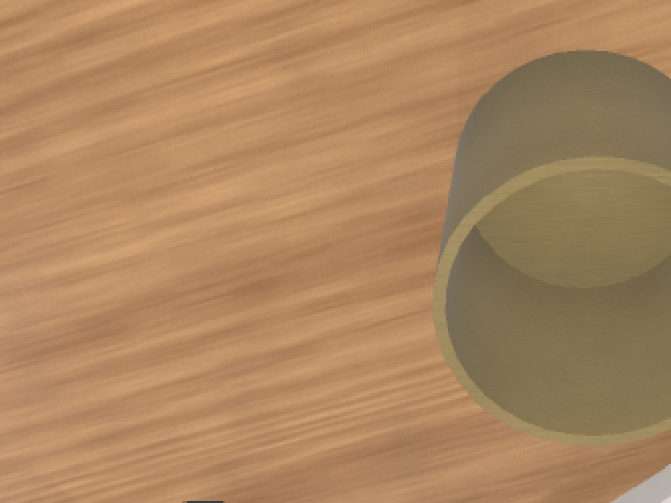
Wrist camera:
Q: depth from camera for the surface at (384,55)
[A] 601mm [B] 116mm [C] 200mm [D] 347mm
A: [D]
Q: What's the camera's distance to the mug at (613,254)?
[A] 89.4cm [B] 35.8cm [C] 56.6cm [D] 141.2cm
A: [B]
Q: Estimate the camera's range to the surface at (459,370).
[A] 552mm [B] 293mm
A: [B]
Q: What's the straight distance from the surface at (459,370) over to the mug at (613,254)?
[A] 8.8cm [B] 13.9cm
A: [A]
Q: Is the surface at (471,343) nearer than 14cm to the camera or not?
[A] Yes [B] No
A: [B]
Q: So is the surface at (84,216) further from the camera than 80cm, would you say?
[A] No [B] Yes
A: [A]
